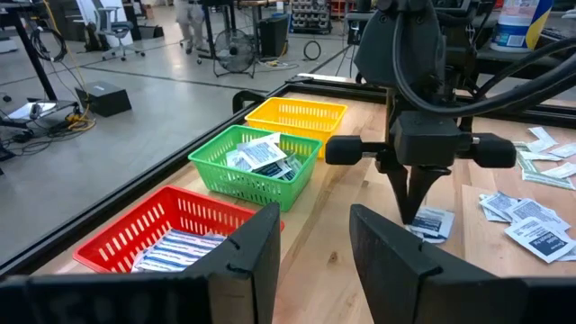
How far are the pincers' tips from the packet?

About 11.3 inches

